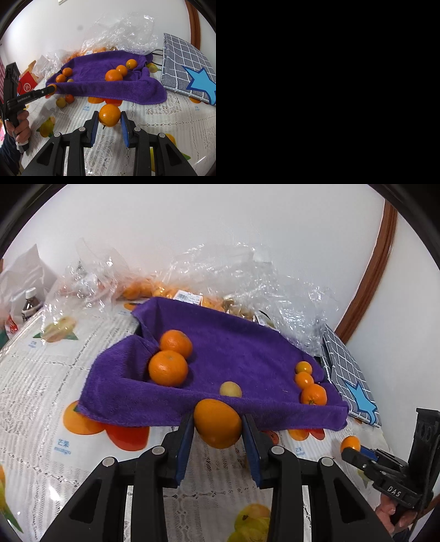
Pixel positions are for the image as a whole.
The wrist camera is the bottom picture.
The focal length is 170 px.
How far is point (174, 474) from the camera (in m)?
0.066
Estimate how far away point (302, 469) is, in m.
0.065
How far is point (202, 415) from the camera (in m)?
0.111
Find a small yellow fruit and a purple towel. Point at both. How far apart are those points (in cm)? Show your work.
Small yellow fruit: at (230, 389), depth ≈ 17.8 cm
Purple towel: at (220, 349), depth ≈ 26.7 cm
Difference in the image plane ≈ 5.6 cm
Depth difference = 26.7 − 17.8 = 8.9 cm
Distance = √(difference in the image plane² + depth difference²) = √(5.6² + 8.9²) = 10.5 cm
